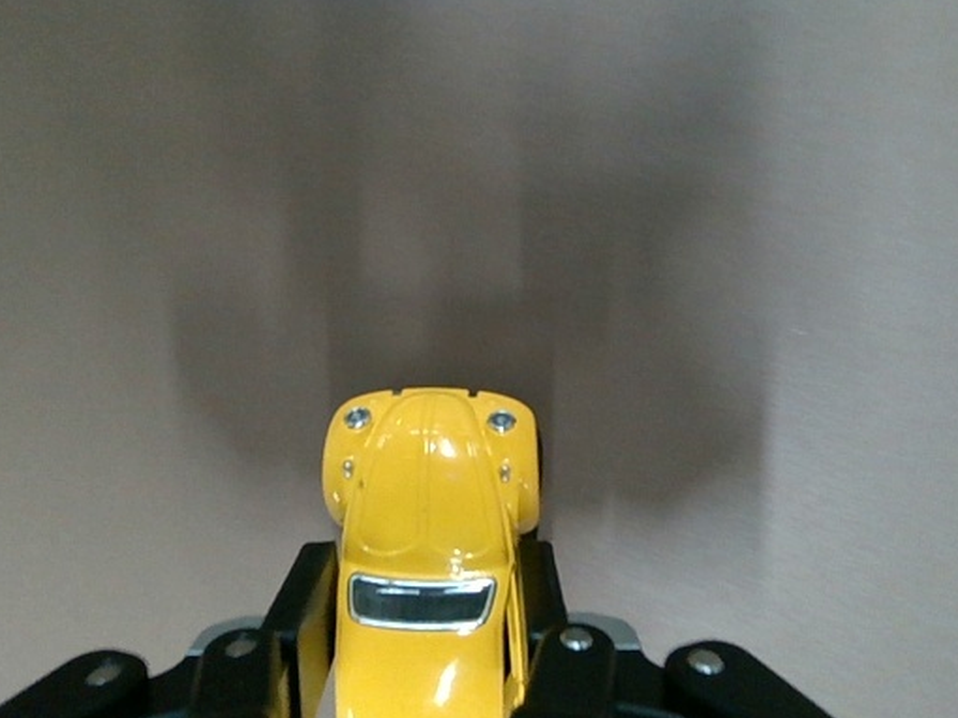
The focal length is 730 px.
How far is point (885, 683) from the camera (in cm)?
15.7
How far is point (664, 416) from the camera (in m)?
0.160
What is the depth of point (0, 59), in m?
0.180
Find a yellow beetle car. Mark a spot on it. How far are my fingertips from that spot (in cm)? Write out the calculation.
Where the fingertips would meet: pixel (428, 576), depth ≈ 16.4 cm
Yellow beetle car: pixel (427, 468), depth ≈ 13.8 cm
Ahead = object depth - fingertip depth = 13.8 - 16.4 = -2.6 cm
Right of the fingertips ≈ 0.2 cm
Down from the fingertips ≈ -3.0 cm
Straight-line distance = sqrt(ahead^2 + right^2 + down^2) = sqrt((-2.6)^2 + 0.2^2 + (-3.0)^2) = 4.0 cm
